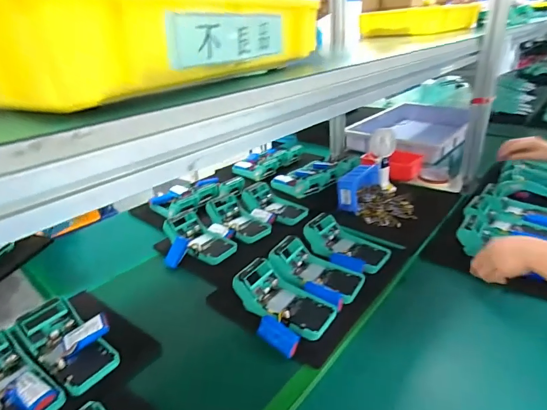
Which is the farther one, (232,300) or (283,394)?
(232,300)

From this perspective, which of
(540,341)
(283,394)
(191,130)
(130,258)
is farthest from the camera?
(130,258)

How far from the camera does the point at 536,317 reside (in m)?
0.592

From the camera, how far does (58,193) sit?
23.5 centimetres

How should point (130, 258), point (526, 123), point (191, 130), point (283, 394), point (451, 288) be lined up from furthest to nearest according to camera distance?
point (526, 123), point (130, 258), point (451, 288), point (283, 394), point (191, 130)

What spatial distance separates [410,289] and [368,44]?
0.930m

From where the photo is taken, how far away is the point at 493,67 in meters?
0.875

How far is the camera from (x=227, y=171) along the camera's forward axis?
129.8 centimetres

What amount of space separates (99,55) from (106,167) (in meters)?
0.076

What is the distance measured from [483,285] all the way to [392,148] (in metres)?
0.446

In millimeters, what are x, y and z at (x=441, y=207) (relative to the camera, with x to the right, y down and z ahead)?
(501, 8, 1058)

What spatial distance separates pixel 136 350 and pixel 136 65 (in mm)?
453

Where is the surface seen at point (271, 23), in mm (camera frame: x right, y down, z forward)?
(-2, -211, 412)

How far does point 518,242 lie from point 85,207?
662 mm

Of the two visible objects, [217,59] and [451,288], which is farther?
[451,288]

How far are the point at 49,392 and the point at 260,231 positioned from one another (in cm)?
50.1

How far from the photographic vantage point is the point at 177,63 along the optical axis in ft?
1.017

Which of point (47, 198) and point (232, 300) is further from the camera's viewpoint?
point (232, 300)

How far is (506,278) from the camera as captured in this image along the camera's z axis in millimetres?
645

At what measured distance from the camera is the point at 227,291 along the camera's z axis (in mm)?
678

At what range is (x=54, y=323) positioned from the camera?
57.0cm

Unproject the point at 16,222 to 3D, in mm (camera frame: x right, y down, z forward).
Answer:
(-159, 11, 221)

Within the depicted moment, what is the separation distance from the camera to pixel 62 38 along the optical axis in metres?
0.217
